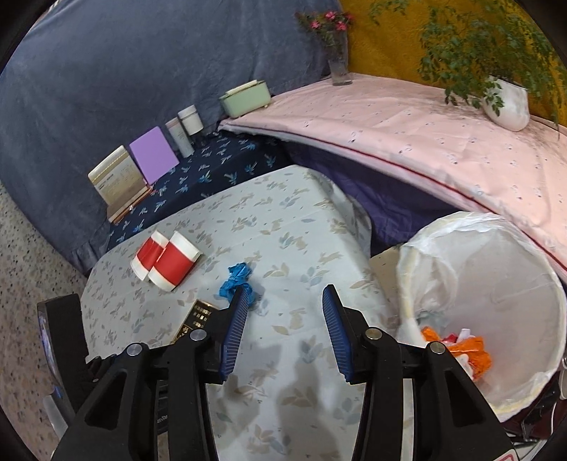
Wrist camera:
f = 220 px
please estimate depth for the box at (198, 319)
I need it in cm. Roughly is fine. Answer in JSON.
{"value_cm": 24}

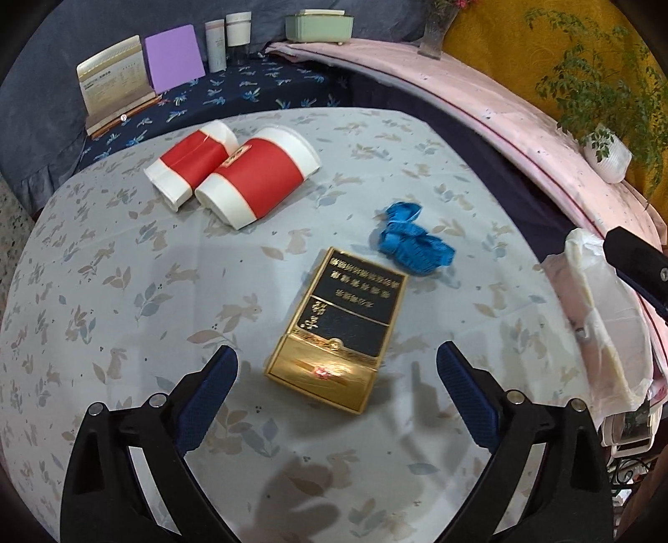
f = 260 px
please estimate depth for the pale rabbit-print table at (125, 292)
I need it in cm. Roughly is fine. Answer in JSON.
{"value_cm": 15}

